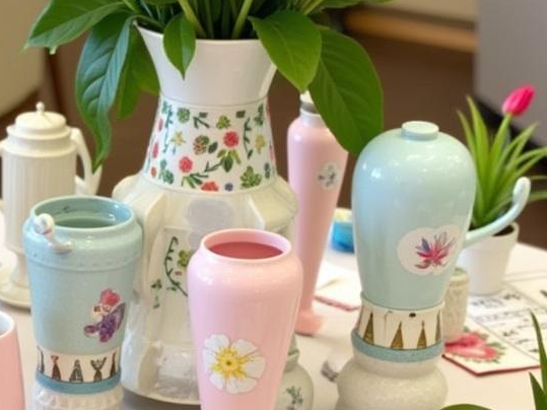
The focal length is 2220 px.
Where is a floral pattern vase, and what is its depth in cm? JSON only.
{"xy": [195, 199], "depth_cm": 137.0}
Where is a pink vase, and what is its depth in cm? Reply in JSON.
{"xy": [241, 339], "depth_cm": 127.4}
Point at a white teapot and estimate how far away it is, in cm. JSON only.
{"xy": [26, 181], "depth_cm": 156.2}
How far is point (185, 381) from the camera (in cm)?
140.6
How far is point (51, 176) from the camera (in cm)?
156.0
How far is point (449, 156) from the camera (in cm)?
132.9
